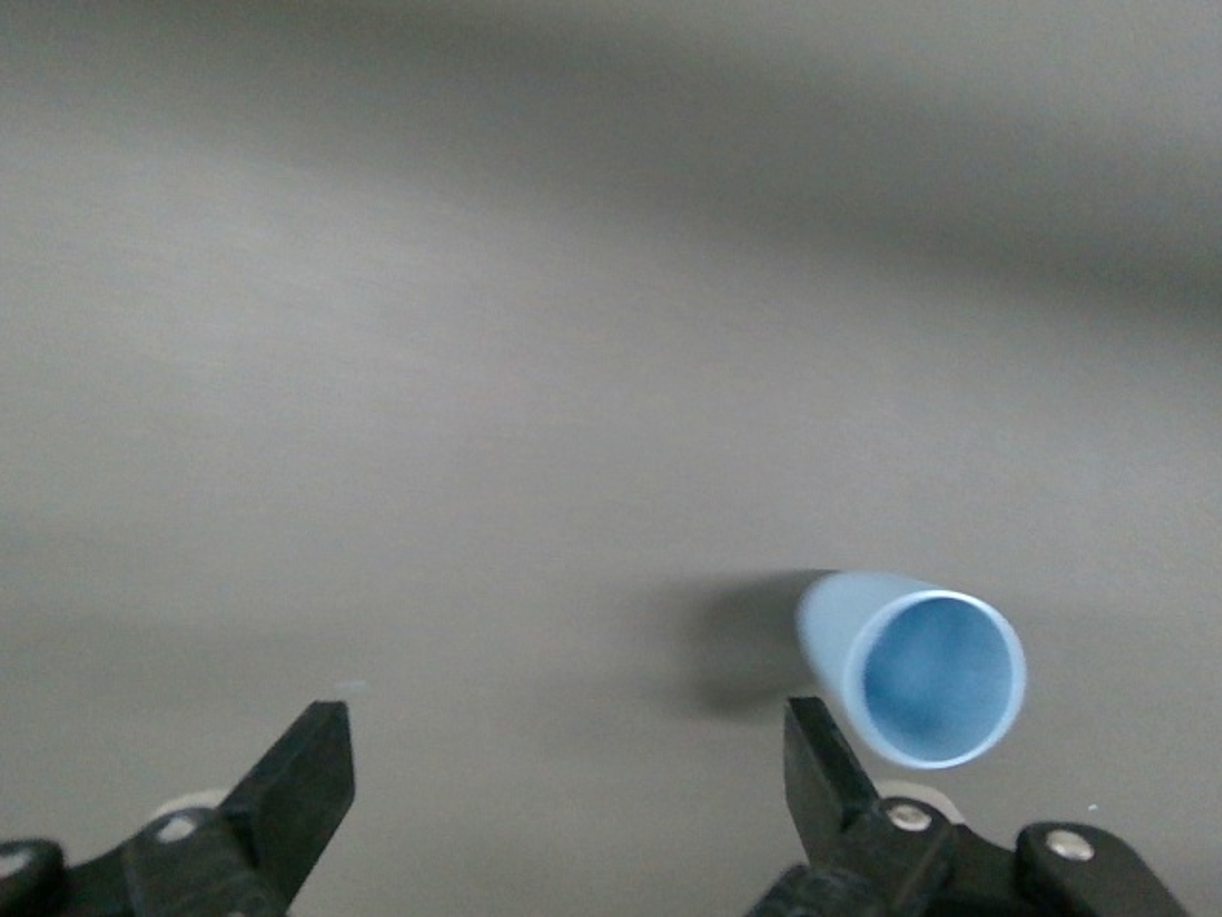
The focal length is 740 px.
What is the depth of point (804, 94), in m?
0.406
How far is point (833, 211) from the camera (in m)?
0.411
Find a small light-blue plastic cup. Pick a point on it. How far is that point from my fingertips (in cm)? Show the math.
Where the fingertips would meet: at (570, 746), depth ≈ 16.4 cm
Small light-blue plastic cup: at (923, 663), depth ≈ 38.3 cm
Ahead = object depth − fingertip depth = 38.3 − 16.4 = 21.9 cm
Right of the fingertips ≈ 16.9 cm
Down from the fingertips ≈ 4.0 cm
Straight-line distance = √(ahead² + right² + down²) = √(21.9² + 16.9² + 4.0²) = 28.0 cm
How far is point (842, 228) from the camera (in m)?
0.412
